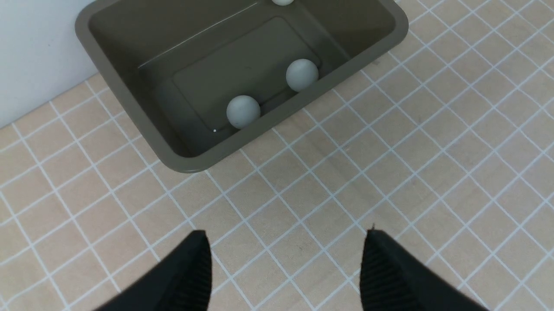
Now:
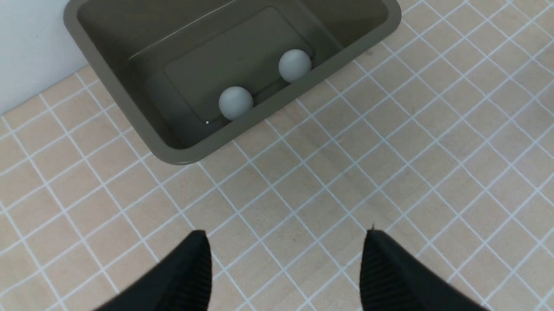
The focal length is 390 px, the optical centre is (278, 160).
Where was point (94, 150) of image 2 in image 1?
[102, 158]
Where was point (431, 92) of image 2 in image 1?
[438, 101]
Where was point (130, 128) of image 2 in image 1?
[138, 136]
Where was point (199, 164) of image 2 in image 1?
[206, 172]
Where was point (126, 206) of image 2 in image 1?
[133, 213]
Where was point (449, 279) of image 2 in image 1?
[457, 290]
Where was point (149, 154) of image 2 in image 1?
[157, 162]
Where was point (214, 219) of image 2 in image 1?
[220, 227]
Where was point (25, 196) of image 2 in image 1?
[34, 203]
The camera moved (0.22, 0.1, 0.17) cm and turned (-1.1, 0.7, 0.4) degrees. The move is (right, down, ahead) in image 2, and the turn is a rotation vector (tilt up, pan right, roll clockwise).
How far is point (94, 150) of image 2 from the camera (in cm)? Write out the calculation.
Match in image 1: (102, 158)
Lens distortion: small
With the camera's turn undone = (102, 158) rotated by (1.1, -0.7, -0.4) degrees = (96, 152)
Disparity in x = 96 - 94 = 2 px, too small to triangulate
Depth by eye ~ 45.2 cm
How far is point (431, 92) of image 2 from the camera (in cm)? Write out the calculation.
Match in image 1: (438, 101)
Lens distortion: small
With the camera's turn undone = (438, 101) rotated by (1.1, -0.7, -0.4) degrees = (433, 93)
Disparity in x = 433 - 431 = 2 px, too small to triangulate
Depth by eye ~ 50.1 cm
